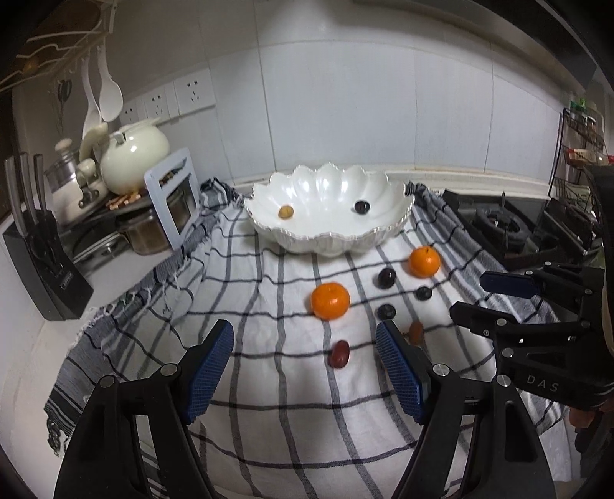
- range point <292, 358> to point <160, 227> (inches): 13
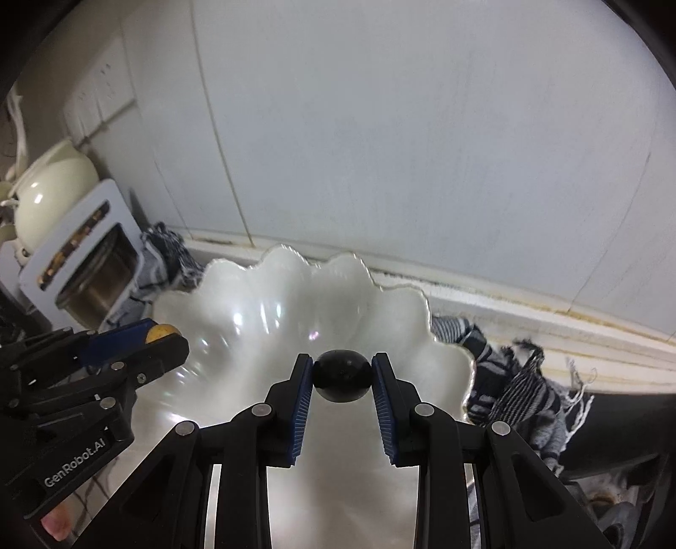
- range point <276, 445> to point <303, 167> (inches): 7
